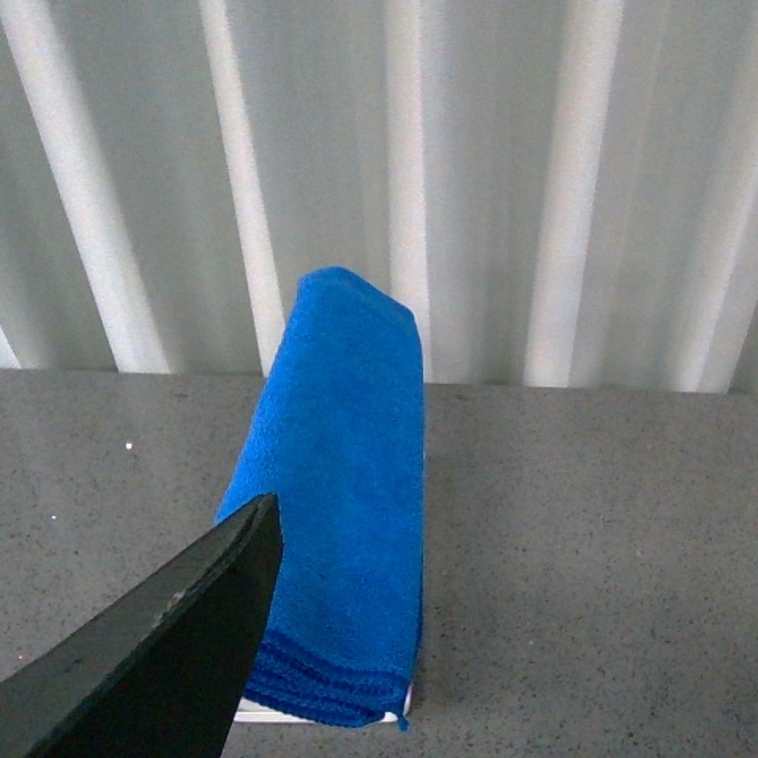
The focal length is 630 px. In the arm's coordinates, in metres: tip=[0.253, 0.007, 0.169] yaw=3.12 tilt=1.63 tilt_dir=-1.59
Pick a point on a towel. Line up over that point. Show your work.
Towel: at (337, 491)
Going straight down, the gripper lands: below the picture
Gap right in the picture ≈ -0.068 m
Gap up in the picture ≈ 0.158 m
Picture right, in the arm's axes = (cos(yaw), sin(yaw)) = (cos(3.12), sin(3.12)) = (-1.000, 0.022)
Picture up, in the arm's axes = (-sin(yaw), cos(yaw)) = (-0.022, -1.000)
Move = gap right × picture right + gap up × picture up = -0.068 × (-1.000, 0.022) + 0.158 × (-0.022, -1.000) = (0.065, -0.159) m
Target = tip + move = (0.253, 0.007) + (0.065, -0.159) = (0.318, -0.152) m
Distance to move = √(0.065² + (-0.159)²) = 0.172 m
Lined up before moving (within 0.02 m)? 0.172 ≥ 0.02, so no
